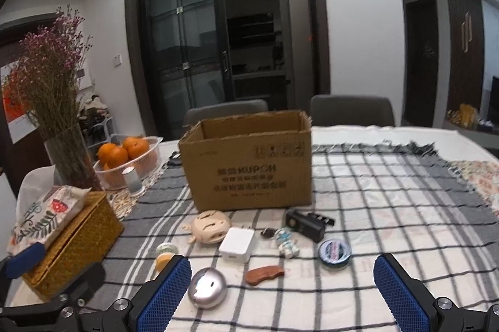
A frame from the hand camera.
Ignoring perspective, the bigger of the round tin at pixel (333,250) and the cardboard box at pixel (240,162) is the cardboard box.
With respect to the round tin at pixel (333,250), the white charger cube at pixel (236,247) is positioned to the left in the frame.
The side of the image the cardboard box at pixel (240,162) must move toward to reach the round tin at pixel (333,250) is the right.
